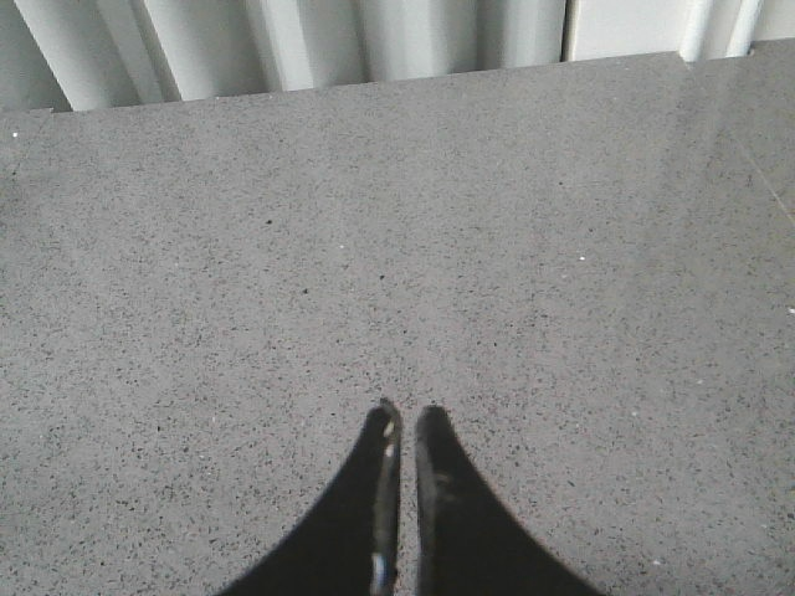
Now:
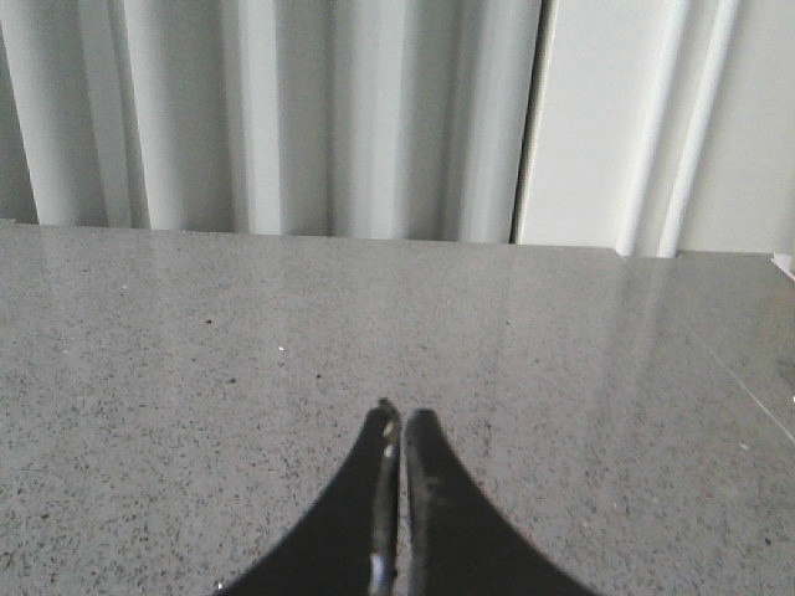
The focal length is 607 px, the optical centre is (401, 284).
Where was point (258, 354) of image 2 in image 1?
[322, 256]
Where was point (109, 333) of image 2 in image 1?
[183, 247]
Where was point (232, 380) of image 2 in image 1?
[305, 291]
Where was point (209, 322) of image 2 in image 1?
[269, 222]
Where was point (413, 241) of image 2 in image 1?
[455, 75]
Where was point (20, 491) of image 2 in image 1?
[159, 428]
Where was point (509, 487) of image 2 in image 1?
[566, 381]
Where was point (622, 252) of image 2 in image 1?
[687, 57]
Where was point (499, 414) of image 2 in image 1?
[555, 301]
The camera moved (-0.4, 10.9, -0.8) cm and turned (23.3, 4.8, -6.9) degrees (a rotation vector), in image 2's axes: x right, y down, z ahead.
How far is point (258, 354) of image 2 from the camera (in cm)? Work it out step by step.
In image 1: (322, 256)
Lens distortion: small
Corrected for the turn = (322, 256) rotated by (-23.3, -4.8, 6.9) degrees = (251, 500)
Parallax in y = 500 - 354 = 146 px
Pixels from centre = 500 - 284 = 216 px
Depth = (focal length * move down - pixels from centre * move ahead) / parallax = (607 * 10.9 - 216 * (-0.8)) / 146 = (6616.3 - (-172.8)) / 146 = 6789.1 / 146 = 46.5 cm
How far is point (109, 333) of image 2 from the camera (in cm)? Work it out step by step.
In image 1: (183, 247)
Lens distortion: small
Corrected for the turn = (183, 247) rotated by (-23.3, -4.8, 6.9) degrees = (101, 473)
Parallax in y = 473 - 333 = 140 px
Pixels from centre = 473 - 284 = 189 px
Depth = (focal length * move down - pixels from centre * move ahead) / parallax = (607 * 10.9 - 189 * (-0.8)) / 140 = (6616.3 - (-151.2)) / 140 = 6767.5 / 140 = 48.3 cm
